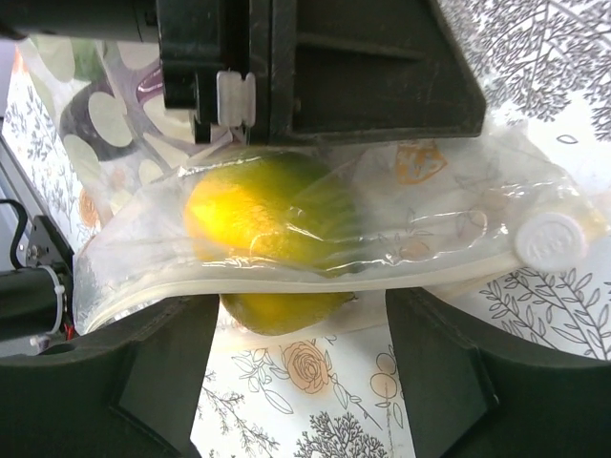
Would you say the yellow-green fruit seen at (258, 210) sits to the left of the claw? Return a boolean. True
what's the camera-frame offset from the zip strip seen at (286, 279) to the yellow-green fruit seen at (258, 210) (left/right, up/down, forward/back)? Left by 0.9 cm, up by 2.2 cm and forward by 0.1 cm
